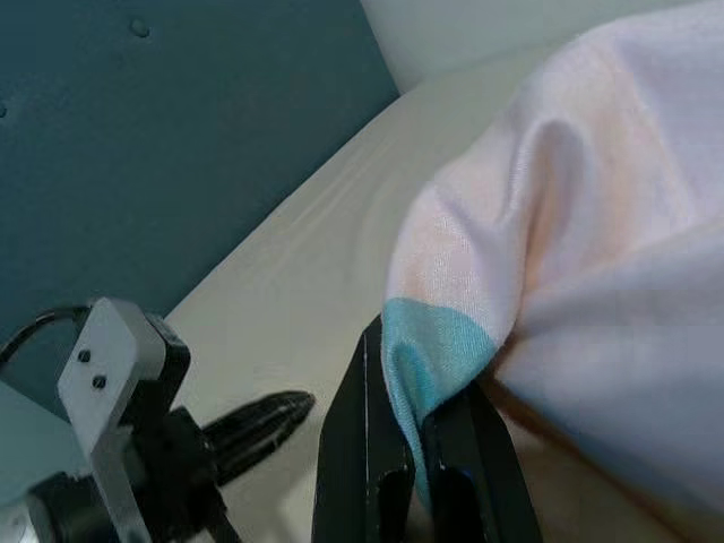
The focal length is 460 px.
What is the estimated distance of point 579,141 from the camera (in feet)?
0.278

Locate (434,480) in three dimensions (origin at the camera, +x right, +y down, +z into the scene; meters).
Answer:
(0.010, 0.032, 0.067)

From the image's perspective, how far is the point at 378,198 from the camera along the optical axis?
1.938ft

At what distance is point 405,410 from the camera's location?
6.9cm

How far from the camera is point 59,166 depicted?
54.8cm

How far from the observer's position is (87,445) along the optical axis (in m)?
0.154

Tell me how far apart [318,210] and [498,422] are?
23.91 inches

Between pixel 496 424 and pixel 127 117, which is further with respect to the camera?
pixel 127 117

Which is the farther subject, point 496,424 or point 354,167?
point 354,167

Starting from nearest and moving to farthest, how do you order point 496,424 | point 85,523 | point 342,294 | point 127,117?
point 496,424
point 85,523
point 342,294
point 127,117

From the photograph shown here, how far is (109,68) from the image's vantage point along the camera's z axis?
567 millimetres

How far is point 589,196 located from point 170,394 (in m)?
0.153

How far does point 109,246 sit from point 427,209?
61.4 centimetres

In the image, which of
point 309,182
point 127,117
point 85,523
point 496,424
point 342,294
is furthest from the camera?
point 309,182

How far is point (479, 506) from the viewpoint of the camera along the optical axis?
0.062m

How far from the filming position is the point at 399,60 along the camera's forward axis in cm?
87.5

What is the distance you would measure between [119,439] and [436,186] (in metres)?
0.147

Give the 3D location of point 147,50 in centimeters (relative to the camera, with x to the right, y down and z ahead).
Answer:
(-29.0, -28.0, 59.0)

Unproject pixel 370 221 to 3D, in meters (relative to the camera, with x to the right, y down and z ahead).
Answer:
(0.004, -0.050, 0.550)

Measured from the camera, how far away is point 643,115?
3.51 inches

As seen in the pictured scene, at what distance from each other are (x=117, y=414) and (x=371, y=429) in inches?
4.86

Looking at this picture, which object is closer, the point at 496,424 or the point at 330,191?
the point at 496,424

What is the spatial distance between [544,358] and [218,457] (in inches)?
8.31
